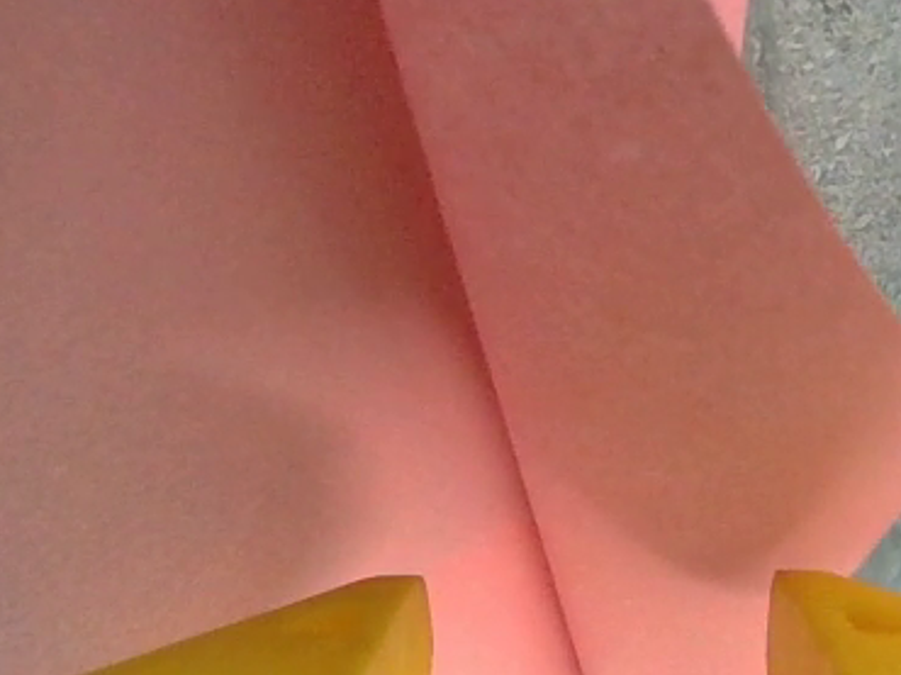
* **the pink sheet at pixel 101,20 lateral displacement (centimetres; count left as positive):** 4
